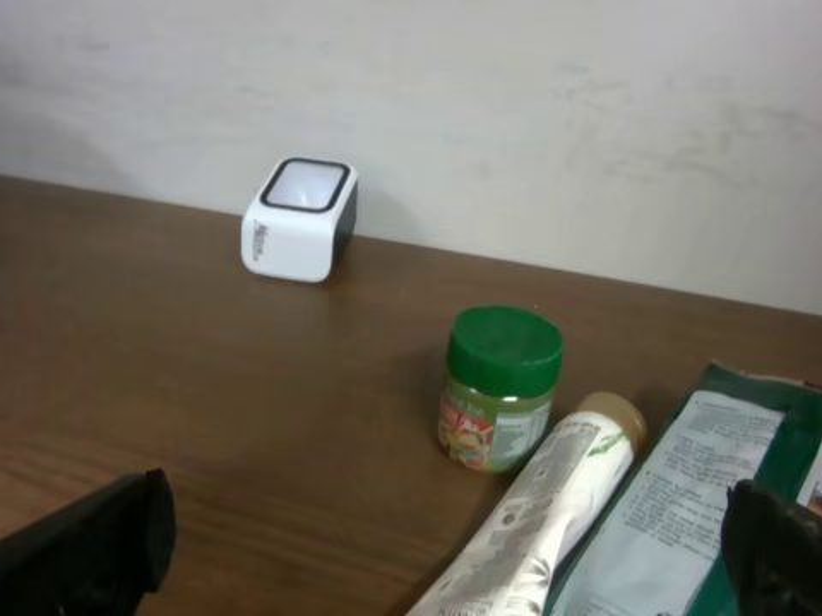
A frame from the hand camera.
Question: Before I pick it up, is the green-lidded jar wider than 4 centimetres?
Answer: Yes

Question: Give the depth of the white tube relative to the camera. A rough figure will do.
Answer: 24 centimetres

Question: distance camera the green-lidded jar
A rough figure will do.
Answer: 31 centimetres

